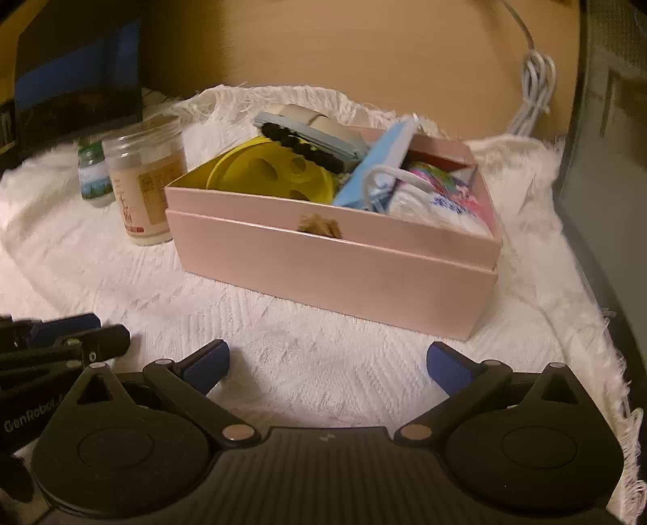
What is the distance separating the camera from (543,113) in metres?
0.224

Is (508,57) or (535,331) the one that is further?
(508,57)

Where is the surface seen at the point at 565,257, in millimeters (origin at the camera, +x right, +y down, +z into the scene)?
(189, -13, 179)

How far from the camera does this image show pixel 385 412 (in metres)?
0.119

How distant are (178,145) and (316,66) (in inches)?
9.20

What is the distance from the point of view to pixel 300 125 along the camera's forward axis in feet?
0.530

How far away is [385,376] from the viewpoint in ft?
0.442

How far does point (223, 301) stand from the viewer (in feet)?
0.579

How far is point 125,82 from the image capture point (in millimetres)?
289

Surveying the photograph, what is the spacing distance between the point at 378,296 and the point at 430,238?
4.2 cm

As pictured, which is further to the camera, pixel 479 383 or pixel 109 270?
pixel 109 270

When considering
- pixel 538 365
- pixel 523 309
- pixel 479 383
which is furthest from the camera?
pixel 523 309

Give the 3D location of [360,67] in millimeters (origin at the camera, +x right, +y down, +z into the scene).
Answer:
(49, -260, 315)

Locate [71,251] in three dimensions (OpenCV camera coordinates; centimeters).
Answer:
(-25.4, -2.3, 22.9)

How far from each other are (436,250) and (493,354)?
6.6 centimetres

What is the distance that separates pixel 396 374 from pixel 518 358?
0.067m

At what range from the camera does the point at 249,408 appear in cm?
12.1

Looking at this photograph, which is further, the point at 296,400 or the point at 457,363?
the point at 296,400

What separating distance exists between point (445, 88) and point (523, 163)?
130 mm

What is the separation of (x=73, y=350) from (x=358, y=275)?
142 mm

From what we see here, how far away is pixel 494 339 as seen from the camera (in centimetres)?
14.3

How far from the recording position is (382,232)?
12.9 cm

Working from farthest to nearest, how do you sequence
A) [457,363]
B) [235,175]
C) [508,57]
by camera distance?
[508,57], [235,175], [457,363]
